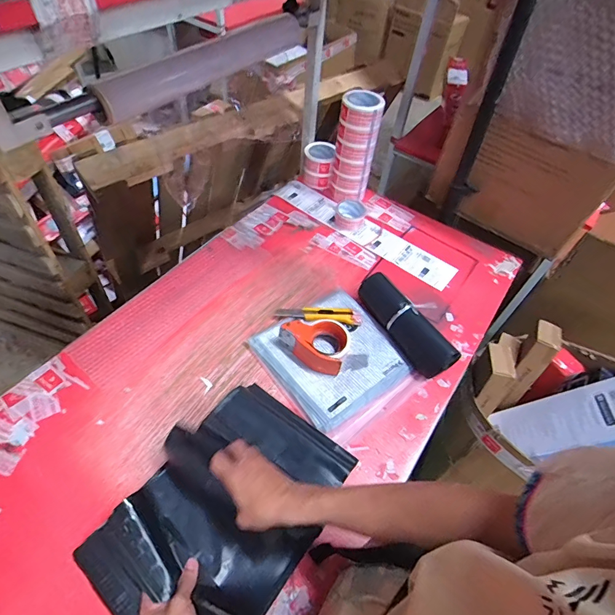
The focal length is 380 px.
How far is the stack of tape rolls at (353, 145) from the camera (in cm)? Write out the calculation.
Edges: (365, 90), (349, 200)
Real size ≈ 31.0 cm
Size in the image = √((365 - 349)² + (200 - 90)²) = 111 px
Distance = focal length × real size / size in the image = 380 × 31.0 / 111 = 106.1 cm
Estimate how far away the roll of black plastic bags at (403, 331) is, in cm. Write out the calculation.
Edges: (361, 282), (445, 370)
Real size ≈ 27.3 cm
Size in the image = √((445 - 361)² + (370 - 282)²) = 122 px
Distance = focal length × real size / size in the image = 380 × 27.3 / 122 = 85.0 cm
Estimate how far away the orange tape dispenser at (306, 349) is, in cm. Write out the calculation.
Edges: (279, 338), (349, 338)
Real size ≈ 14.8 cm
Size in the image = 349 - 279 = 70 px
Distance = focal length × real size / size in the image = 380 × 14.8 / 70 = 80.3 cm
